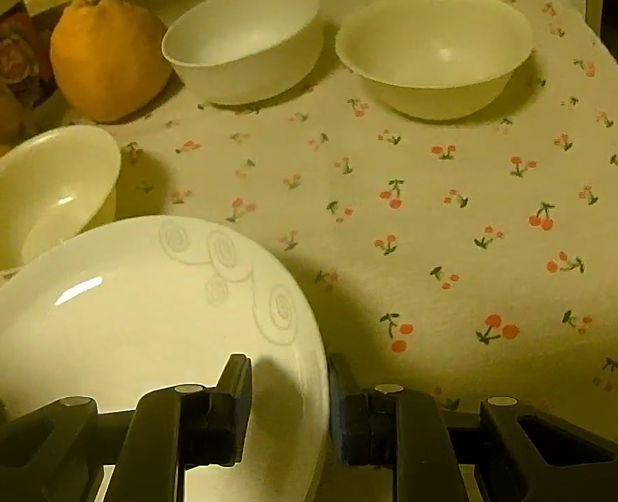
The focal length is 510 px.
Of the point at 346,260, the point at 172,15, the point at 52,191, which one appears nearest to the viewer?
the point at 346,260

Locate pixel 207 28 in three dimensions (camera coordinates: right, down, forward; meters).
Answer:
(-0.076, -0.168, 0.364)

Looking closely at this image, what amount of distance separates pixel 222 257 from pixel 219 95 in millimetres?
189

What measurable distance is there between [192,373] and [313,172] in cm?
15.0

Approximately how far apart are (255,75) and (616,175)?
0.219 m

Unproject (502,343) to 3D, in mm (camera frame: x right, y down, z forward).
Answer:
(79, 38, 201)

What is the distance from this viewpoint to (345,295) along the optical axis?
233mm

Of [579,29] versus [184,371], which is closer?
[184,371]

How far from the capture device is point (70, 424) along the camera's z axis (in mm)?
77

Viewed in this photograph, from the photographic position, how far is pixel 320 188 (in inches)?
11.01

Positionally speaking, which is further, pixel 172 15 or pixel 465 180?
pixel 172 15

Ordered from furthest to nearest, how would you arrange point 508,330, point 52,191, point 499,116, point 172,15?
point 172,15, point 52,191, point 499,116, point 508,330

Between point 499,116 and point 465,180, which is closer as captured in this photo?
point 465,180

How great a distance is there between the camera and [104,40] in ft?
1.055

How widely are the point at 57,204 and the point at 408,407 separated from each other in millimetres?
297

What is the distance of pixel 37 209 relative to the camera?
1.021ft

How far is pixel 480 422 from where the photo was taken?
87 mm

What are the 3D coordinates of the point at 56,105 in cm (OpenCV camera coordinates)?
(-21.8, -12.6, 40.2)

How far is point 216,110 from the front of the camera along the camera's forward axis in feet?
1.163

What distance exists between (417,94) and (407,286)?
10.5 cm

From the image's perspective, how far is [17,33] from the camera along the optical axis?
0.354 meters

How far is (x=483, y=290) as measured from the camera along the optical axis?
218mm

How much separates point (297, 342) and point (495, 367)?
0.096 meters
